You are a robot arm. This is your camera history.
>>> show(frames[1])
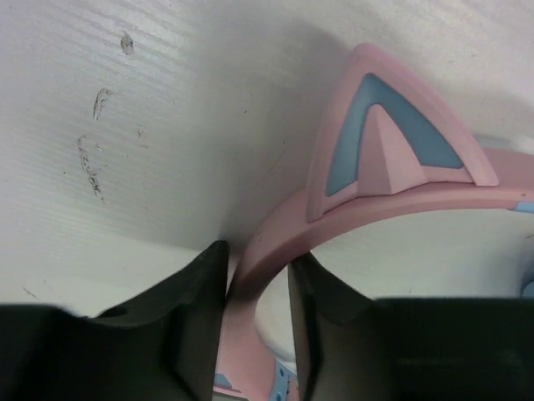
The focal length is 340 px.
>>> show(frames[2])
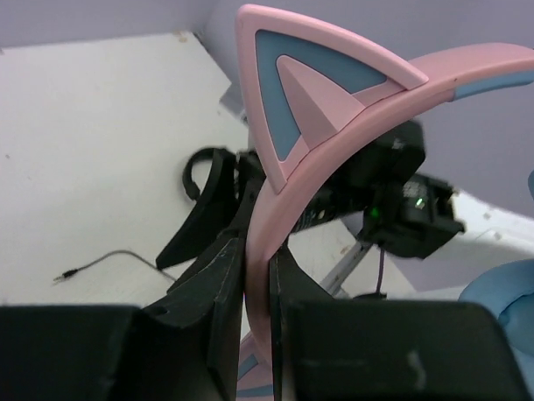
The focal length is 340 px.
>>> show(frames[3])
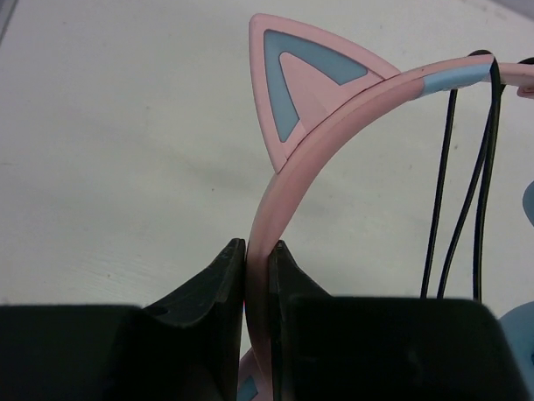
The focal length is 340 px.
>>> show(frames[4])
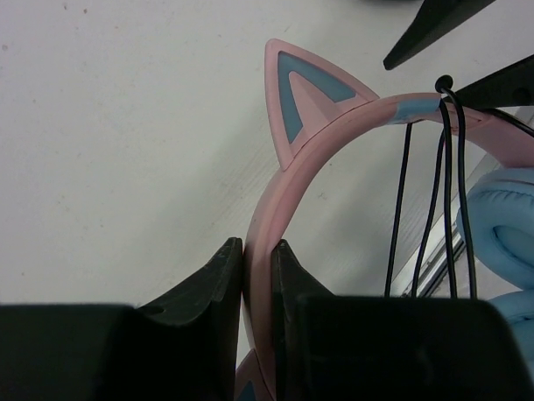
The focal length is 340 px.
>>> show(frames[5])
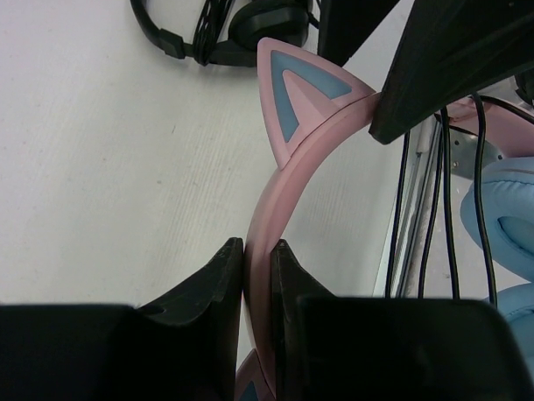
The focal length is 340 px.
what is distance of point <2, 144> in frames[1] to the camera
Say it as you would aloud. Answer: twelve centimetres
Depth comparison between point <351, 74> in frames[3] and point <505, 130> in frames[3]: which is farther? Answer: point <505, 130> in frames[3]
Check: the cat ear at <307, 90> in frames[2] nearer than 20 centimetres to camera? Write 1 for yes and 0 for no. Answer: 1
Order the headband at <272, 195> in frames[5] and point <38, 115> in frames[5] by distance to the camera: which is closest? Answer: the headband at <272, 195> in frames[5]
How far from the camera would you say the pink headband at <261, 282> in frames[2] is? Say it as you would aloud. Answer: thirteen centimetres
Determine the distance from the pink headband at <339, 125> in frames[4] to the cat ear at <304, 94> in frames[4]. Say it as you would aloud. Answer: two centimetres
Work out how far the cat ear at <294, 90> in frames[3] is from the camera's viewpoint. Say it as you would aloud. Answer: twelve centimetres
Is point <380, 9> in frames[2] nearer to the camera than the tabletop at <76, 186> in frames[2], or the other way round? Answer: the tabletop at <76, 186> in frames[2]
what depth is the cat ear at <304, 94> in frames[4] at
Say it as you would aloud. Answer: fourteen centimetres
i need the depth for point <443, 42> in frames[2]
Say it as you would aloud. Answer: sixty-two centimetres
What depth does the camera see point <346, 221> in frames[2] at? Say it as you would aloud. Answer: eighty-seven centimetres
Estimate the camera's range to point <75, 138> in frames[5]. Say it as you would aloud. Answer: thirty-seven centimetres
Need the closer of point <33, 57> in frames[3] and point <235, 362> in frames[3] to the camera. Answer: point <235, 362> in frames[3]
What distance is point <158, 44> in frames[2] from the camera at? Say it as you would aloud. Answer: eighty-two centimetres
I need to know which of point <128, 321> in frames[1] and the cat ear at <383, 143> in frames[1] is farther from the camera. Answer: the cat ear at <383, 143> in frames[1]
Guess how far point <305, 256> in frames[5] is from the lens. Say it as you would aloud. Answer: thirty-eight centimetres
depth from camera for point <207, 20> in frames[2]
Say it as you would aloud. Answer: ninety-two centimetres
